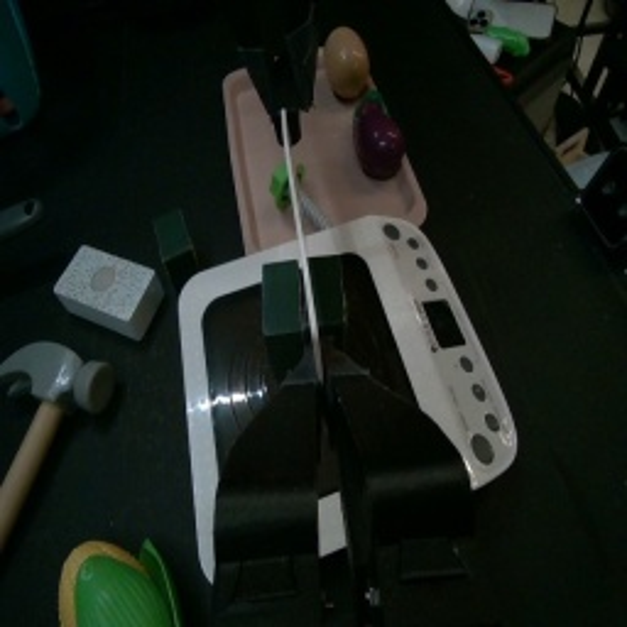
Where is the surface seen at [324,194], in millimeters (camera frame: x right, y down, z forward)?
(10, -85, 361)

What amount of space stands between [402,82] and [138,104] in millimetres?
308

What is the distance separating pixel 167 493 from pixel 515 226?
314mm

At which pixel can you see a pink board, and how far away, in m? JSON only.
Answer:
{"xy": [246, 123], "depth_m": 0.411}

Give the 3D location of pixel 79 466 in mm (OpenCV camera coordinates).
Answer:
(-155, 75, 250)

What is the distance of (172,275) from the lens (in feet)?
0.947

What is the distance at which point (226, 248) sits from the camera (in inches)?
13.24

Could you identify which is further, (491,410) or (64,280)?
(64,280)

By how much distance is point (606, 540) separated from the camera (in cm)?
21.9

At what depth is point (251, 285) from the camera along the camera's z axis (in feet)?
0.866

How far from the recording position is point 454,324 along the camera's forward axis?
0.247 m

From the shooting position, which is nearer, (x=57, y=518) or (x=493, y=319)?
(x=57, y=518)

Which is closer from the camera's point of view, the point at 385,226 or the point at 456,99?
the point at 385,226

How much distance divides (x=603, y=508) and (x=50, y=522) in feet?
1.104

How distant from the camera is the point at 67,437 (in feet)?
0.851

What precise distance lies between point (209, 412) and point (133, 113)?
0.338 m

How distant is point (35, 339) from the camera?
30.4 cm

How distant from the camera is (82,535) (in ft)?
0.759
